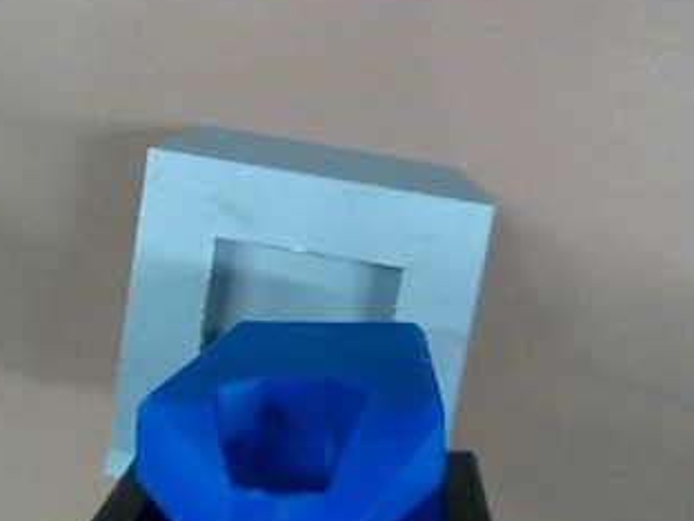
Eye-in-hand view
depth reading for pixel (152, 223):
22 cm
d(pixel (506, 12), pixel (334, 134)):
7 cm
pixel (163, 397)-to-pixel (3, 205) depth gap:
16 cm
